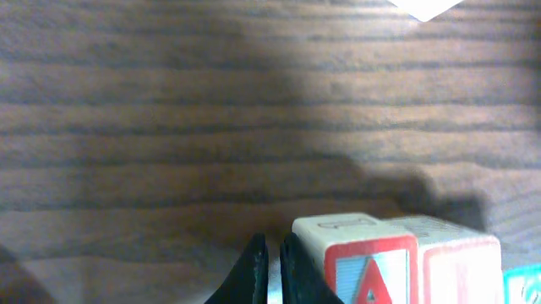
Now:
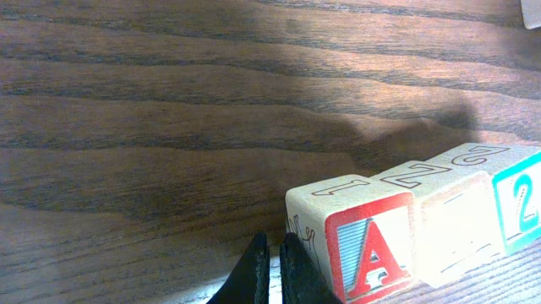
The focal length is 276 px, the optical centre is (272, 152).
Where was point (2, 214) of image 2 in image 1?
[98, 263]
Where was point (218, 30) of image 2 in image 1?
[272, 98]
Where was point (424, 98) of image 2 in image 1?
[462, 144]
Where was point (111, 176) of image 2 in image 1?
[183, 229]
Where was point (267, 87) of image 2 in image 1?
[315, 144]
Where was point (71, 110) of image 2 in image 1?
[152, 173]
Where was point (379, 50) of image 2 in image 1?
[416, 103]
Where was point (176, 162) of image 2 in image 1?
[237, 214]
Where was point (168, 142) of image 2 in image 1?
[231, 197]
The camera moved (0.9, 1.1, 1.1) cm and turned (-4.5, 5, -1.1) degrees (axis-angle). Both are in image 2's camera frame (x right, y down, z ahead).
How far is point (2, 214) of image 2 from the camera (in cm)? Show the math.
In image 1: (98, 263)
Lens distortion: small
Without the rotation = (98, 263) rotated by (4.5, -5, 1.1) degrees = (66, 241)
Parallax in x = 66 - 2 = 64 px
Pixels from centre = 66 - 272 = -206 px
Depth = (focal length * move right - pixels from centre * move ahead) / parallax = (276 * 0.9 - (-206) * 1.1) / 64 = (248.4 - (-226.6)) / 64 = 475 / 64 = 7.4 cm
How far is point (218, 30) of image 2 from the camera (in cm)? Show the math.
In image 1: (272, 98)
Lens distortion: small
Without the rotation = (272, 98) rotated by (4.5, -5, 1.1) degrees = (249, 75)
Parallax in y = 75 - 30 = 45 px
Pixels from centre = 75 - 152 = -77 px
Depth = (focal length * move down - pixels from centre * move ahead) / parallax = (276 * 1.1 - (-77) * 1.1) / 45 = (303.6 - (-84.7)) / 45 = 388.3 / 45 = 8.6 cm
